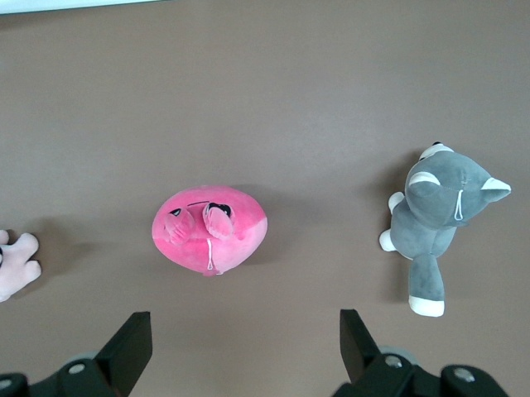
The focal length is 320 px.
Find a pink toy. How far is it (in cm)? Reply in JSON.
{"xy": [209, 227], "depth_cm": 43.5}
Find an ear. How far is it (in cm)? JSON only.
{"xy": [493, 190], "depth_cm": 44.5}
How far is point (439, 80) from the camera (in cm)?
57.7
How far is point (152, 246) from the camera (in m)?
0.629
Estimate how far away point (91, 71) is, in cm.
60.0
